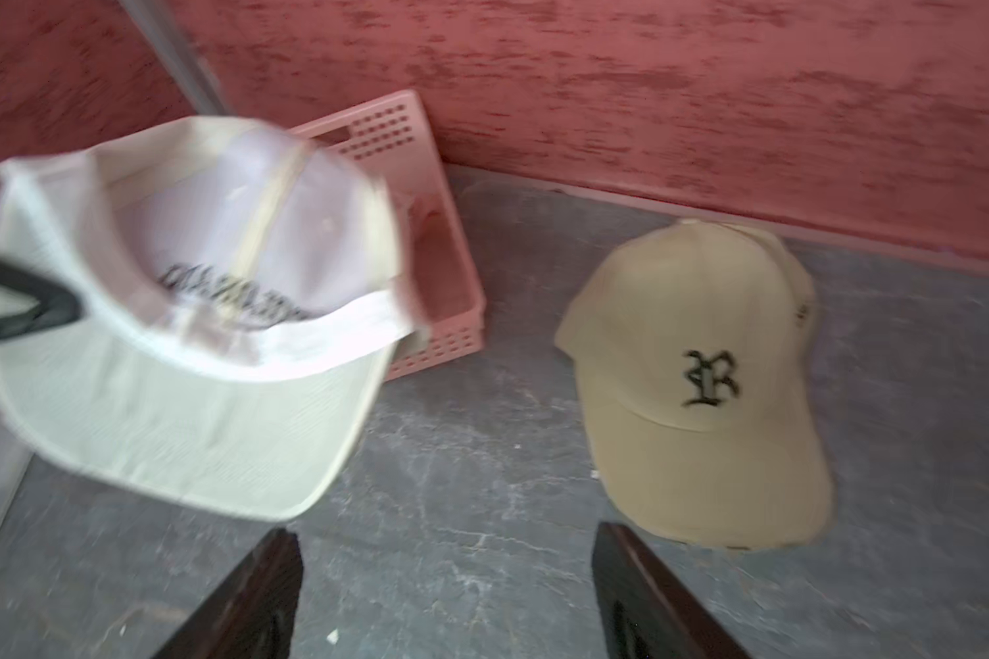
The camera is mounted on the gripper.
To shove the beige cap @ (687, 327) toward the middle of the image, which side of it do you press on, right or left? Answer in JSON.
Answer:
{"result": "right"}
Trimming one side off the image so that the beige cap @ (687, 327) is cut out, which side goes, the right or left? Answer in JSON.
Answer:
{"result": "right"}
